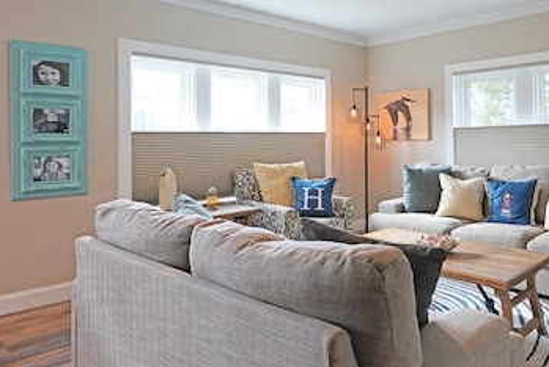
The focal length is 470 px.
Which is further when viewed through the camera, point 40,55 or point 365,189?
point 365,189

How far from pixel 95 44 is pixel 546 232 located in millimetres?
3799

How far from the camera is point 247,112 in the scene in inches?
197

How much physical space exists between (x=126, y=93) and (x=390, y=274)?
337 centimetres

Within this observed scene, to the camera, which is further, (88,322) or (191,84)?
(191,84)

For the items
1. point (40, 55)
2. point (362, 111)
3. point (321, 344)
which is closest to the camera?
point (321, 344)

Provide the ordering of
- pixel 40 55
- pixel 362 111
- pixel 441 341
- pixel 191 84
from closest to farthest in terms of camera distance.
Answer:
pixel 441 341, pixel 40 55, pixel 191 84, pixel 362 111

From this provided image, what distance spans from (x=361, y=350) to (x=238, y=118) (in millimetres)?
3900

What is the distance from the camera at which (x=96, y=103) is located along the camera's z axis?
396 cm

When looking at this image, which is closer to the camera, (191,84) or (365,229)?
(191,84)

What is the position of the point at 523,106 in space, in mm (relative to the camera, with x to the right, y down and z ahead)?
(2484, -763, 4262)

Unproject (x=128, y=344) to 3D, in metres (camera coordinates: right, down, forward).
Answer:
(-0.54, 0.60, 2.01)

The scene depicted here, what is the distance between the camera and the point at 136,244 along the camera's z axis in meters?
2.08

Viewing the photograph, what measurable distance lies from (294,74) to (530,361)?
366 cm

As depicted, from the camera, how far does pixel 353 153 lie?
5720 mm

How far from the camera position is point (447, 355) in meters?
1.39

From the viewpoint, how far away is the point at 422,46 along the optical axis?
16.6 feet

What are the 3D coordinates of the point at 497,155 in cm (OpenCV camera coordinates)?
(230, -28, 447)

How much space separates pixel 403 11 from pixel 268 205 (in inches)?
94.0

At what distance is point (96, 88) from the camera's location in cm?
395

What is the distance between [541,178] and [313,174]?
2.51 metres

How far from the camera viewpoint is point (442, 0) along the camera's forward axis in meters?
4.10

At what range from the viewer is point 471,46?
4.58 meters
